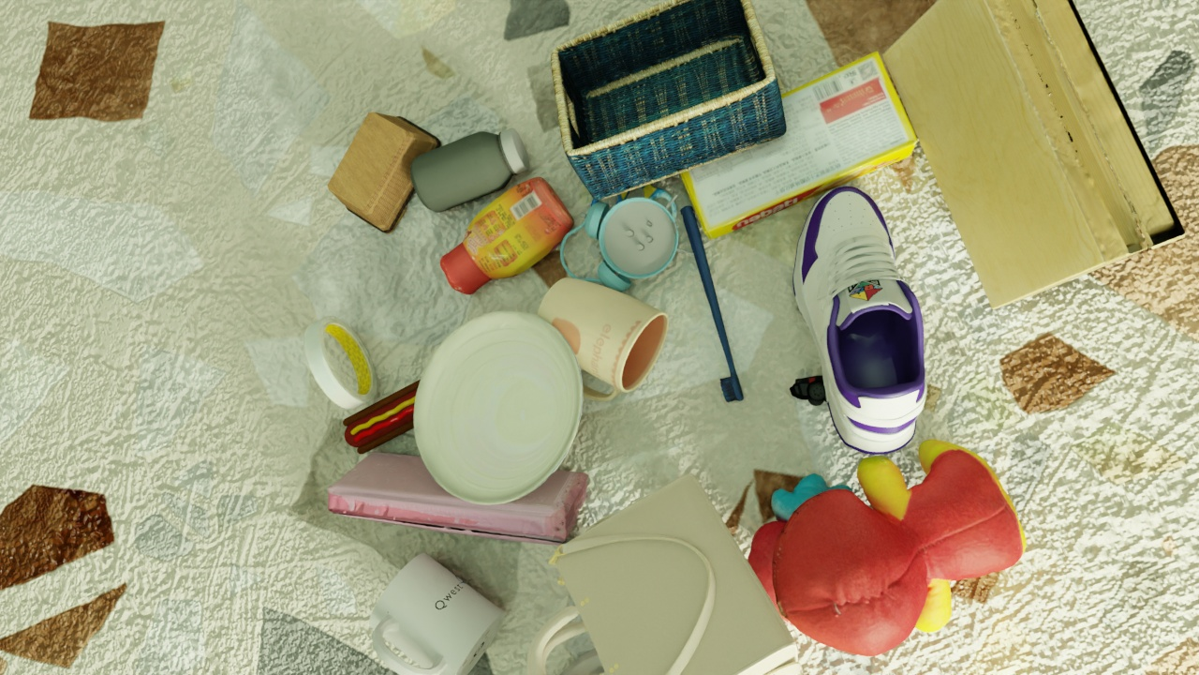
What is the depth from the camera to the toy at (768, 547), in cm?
75.6
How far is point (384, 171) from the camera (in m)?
0.836
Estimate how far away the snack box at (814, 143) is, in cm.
78.4
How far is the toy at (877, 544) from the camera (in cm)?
69.0
